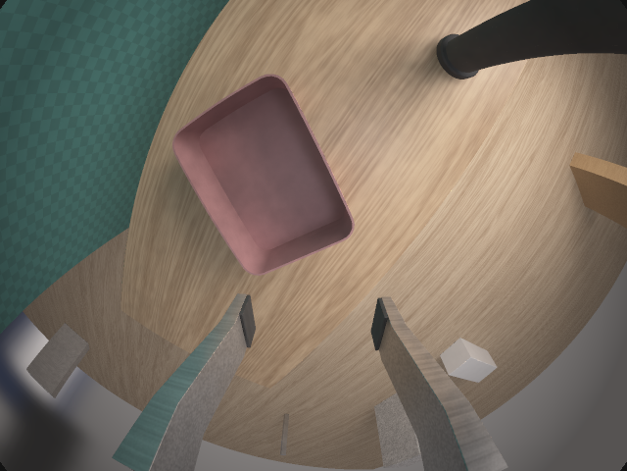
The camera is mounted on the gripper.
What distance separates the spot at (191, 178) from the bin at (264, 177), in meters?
0.128 m
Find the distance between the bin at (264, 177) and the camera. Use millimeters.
407 mm
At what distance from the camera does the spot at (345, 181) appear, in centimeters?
41.1 cm
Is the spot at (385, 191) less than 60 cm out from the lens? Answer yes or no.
Yes
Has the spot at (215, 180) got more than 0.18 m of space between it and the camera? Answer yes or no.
Yes
